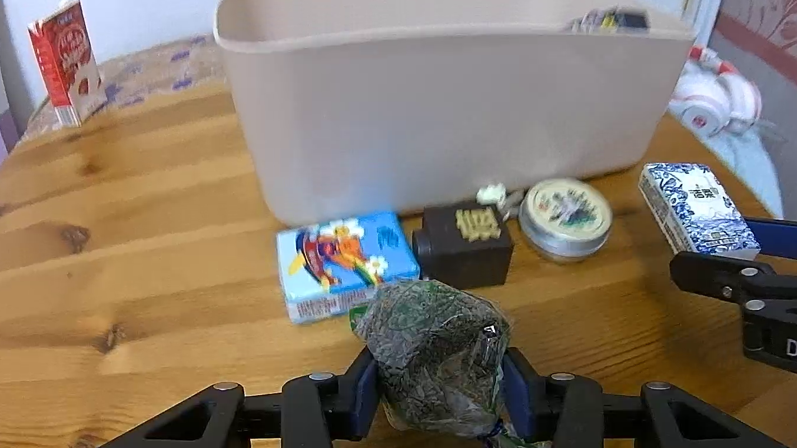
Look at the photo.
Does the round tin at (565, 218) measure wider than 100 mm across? No.
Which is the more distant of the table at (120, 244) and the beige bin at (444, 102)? I'd go with the table.
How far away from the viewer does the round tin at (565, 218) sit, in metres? The camera is 0.238 m from the round tin at (565, 218).
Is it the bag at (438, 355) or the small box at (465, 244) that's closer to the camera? The bag is the nearer one.
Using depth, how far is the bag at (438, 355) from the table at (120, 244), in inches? About 9.2 in, straight-line.
